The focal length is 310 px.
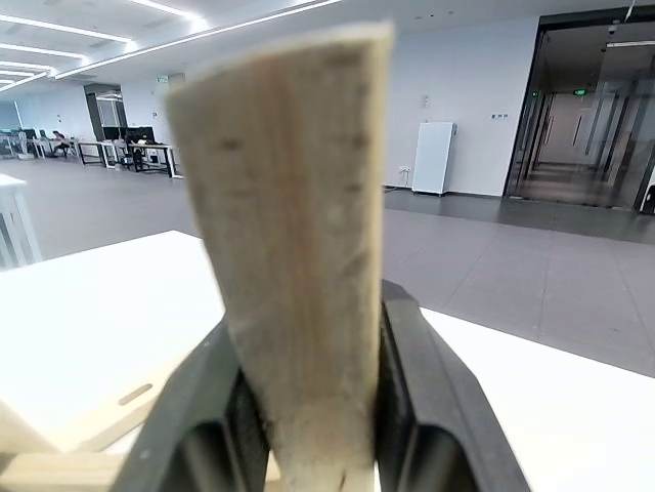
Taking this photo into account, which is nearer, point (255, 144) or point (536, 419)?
point (255, 144)

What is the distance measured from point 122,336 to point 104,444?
0.175 meters

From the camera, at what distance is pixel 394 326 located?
6.7cm

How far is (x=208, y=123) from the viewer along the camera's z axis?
4.2 centimetres

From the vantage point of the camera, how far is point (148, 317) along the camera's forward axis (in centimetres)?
44.3

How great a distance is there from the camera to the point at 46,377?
326mm

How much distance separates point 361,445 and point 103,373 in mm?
373

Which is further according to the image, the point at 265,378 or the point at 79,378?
the point at 79,378

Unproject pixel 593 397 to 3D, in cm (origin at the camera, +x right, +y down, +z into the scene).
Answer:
(26.9, 13.5, 31.1)

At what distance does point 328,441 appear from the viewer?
0.217ft

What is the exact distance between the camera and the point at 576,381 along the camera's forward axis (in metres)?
0.332

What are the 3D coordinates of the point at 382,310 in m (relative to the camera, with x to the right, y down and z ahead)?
(0.013, 0.011, 0.072)

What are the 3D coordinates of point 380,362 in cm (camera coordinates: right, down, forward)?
(1.1, 2.0, 6.3)

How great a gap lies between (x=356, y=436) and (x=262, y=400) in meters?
0.022

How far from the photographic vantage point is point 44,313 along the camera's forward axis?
445mm

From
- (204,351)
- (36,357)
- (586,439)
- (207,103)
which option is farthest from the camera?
(36,357)

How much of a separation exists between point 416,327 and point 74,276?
0.695m

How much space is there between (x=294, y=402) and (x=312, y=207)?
0.039 m

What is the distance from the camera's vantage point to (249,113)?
0.042m

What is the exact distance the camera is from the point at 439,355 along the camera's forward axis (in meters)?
0.062

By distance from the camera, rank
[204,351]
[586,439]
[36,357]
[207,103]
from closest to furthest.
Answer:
[207,103]
[204,351]
[586,439]
[36,357]

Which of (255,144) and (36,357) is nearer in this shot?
(255,144)

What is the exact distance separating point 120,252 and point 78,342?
13.94 inches
